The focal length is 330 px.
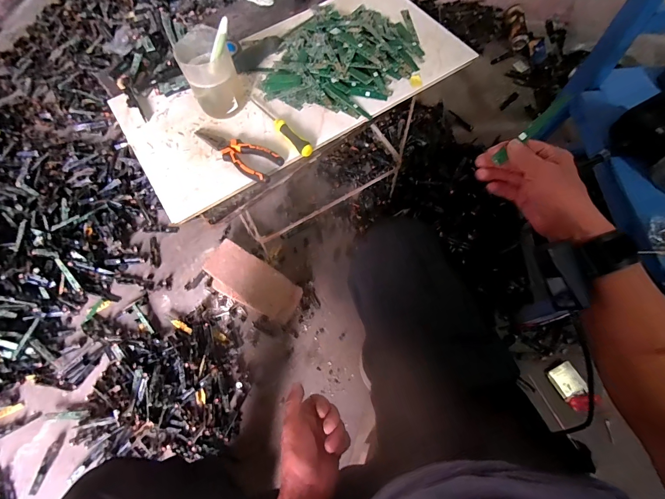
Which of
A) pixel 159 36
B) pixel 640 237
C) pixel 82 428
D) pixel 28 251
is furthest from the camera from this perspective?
pixel 28 251

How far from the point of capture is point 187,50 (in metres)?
0.47

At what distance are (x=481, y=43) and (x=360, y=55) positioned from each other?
0.79m

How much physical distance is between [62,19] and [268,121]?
4.066ft

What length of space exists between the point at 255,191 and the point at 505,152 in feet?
1.11

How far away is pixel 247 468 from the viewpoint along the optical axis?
0.72m

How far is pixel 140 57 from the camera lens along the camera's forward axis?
1.896 ft

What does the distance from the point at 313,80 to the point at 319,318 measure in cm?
54.7

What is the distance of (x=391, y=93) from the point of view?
1.813 feet

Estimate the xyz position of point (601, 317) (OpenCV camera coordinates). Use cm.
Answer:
(26.1, 6.6, 32.2)

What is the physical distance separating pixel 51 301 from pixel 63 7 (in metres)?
1.11

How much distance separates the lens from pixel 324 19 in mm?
594

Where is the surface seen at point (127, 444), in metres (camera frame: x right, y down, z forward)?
(-0.452, 0.431, 0.732)

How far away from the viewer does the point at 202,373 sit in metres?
0.77

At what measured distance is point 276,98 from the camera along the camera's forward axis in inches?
21.58

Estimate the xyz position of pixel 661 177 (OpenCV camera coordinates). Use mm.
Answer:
(484, -107, 488)

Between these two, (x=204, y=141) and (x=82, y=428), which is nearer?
(x=204, y=141)

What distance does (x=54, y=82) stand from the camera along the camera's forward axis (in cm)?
110.1

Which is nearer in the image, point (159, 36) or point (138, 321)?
point (159, 36)

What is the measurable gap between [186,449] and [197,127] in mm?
672

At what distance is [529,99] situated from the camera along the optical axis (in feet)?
3.43

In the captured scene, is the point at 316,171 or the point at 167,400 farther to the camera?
the point at 316,171

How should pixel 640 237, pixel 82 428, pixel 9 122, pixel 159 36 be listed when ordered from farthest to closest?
1. pixel 9 122
2. pixel 82 428
3. pixel 159 36
4. pixel 640 237
